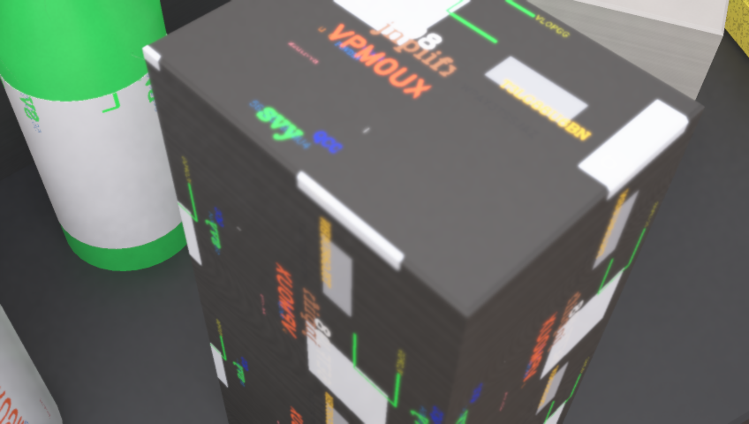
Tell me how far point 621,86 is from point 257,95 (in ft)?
0.230

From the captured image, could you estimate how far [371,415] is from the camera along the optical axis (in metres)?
0.191

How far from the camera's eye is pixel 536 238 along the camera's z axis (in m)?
0.144

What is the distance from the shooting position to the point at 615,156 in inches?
6.14

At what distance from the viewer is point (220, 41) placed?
173 mm

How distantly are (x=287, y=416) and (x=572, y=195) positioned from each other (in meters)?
0.125

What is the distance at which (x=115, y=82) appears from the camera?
0.899ft

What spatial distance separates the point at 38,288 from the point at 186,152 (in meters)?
0.183

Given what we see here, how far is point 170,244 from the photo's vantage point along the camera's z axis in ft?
1.132

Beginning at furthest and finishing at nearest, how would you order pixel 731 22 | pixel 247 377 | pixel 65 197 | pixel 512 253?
pixel 731 22, pixel 65 197, pixel 247 377, pixel 512 253

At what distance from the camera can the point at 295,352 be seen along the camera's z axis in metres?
0.206

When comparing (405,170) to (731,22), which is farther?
(731,22)

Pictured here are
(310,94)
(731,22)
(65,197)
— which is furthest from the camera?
(731,22)

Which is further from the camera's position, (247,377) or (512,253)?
(247,377)

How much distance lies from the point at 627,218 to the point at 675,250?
201 millimetres

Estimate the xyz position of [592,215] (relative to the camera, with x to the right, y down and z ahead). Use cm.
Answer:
(3.8, 0.1, 15.3)

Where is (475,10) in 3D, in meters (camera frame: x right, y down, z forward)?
(0.021, -0.042, 0.181)

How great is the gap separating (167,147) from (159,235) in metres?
0.150

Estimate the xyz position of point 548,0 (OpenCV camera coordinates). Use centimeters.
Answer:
(7.3, -8.9, 36.3)

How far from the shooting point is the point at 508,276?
13.9 centimetres

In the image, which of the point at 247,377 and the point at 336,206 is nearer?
the point at 336,206

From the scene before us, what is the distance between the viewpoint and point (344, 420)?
8.14 inches

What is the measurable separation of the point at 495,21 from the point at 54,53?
0.146 meters
